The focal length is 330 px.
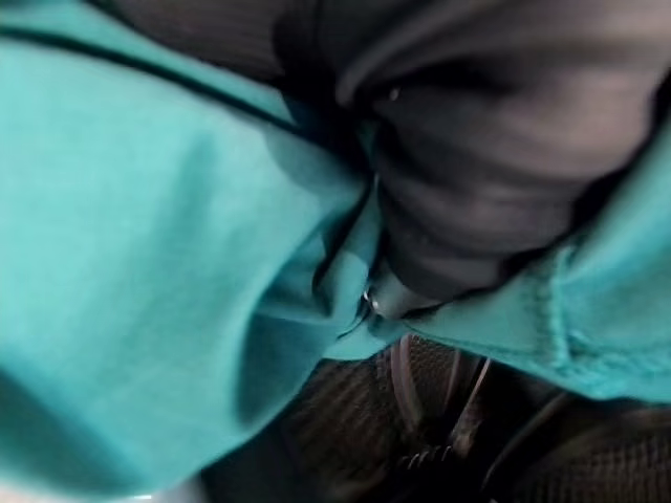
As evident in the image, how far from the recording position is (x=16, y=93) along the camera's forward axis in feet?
0.179

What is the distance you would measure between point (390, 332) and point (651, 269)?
0.060m

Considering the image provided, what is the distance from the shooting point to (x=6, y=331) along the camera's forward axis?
62 mm

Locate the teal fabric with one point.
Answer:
(158, 272)

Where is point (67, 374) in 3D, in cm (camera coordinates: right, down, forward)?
(-5.3, 2.0, 6.4)

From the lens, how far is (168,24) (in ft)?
0.210

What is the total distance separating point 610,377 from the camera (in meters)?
0.063

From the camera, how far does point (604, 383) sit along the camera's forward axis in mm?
64

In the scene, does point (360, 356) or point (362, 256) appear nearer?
point (362, 256)

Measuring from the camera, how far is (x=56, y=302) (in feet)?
0.221

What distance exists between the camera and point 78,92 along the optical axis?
0.060 meters

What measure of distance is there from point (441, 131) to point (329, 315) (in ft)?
0.153

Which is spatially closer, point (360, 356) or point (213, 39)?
point (213, 39)

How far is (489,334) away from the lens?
70mm

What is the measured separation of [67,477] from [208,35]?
89 mm

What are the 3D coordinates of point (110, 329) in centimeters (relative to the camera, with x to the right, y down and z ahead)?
(-4.9, 1.3, 7.0)

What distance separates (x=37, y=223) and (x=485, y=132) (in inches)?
3.28
